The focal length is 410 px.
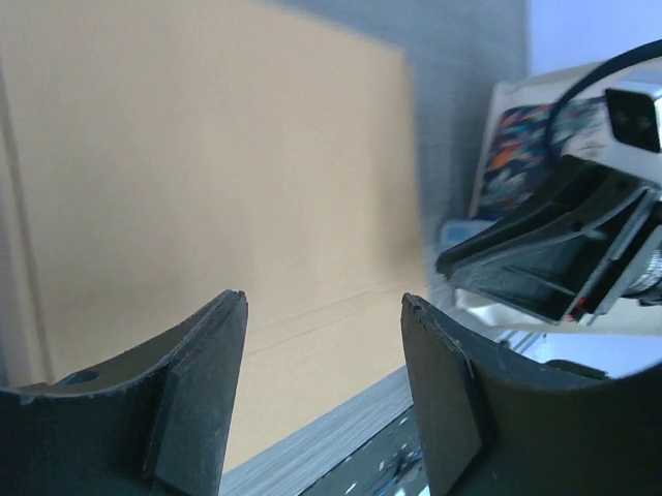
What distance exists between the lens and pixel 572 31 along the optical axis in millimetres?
691

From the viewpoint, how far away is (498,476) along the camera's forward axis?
0.231 ft

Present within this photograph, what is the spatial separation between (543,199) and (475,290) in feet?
0.25

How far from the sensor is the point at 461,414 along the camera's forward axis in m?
0.08

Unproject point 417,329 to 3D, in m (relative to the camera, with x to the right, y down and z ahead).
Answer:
(0.026, 0.024, 0.121)

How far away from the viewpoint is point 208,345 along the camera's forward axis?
0.10 meters

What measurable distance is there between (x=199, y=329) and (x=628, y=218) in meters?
0.24

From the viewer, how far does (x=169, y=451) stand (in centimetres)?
7.7

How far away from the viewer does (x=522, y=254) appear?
0.25 meters

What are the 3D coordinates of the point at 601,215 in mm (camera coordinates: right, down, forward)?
(153, -20, 228)

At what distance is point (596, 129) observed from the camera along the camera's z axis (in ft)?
1.29

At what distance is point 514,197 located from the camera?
18.10 inches

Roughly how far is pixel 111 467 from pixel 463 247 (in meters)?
0.24

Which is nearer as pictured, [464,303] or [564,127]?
[564,127]

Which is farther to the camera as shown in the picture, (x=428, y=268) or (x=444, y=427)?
(x=428, y=268)

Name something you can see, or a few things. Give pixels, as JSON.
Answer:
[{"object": "box", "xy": [208, 155]}]

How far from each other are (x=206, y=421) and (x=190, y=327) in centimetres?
2.4

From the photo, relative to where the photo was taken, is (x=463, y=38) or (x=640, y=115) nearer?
(x=640, y=115)
